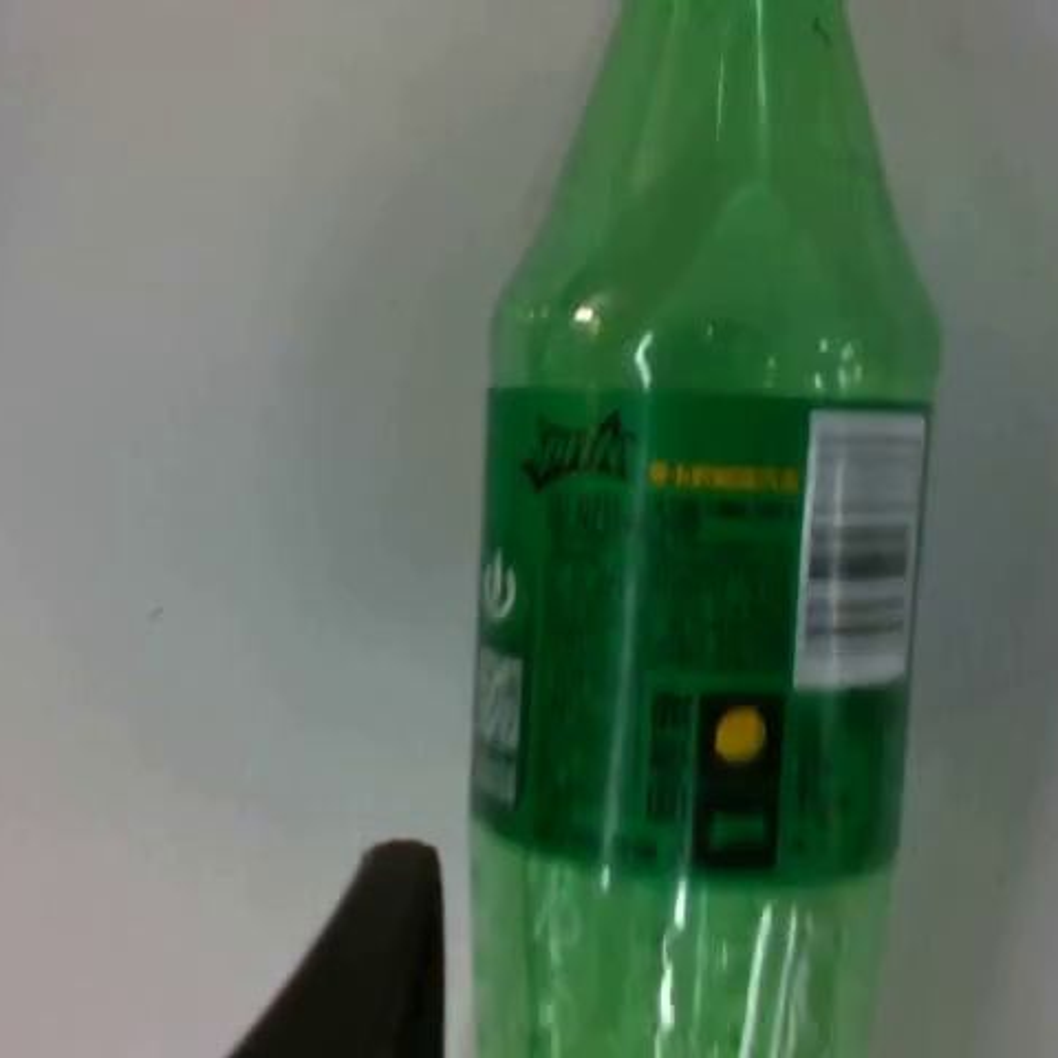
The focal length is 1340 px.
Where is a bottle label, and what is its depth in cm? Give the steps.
Position in the image: (697, 563)
Edges: (681, 872), (710, 396)
Size in pixels = sqrt((710 - 681)^2 + (872 - 396)^2) = 477 px
Real size: about 5.8 cm
Depth = focal length * real size / size in pixels = 1340 * 5.8 / 477 = 16.3 cm
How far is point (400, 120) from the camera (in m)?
0.22
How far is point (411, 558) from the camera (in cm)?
22.3
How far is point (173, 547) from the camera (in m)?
0.22
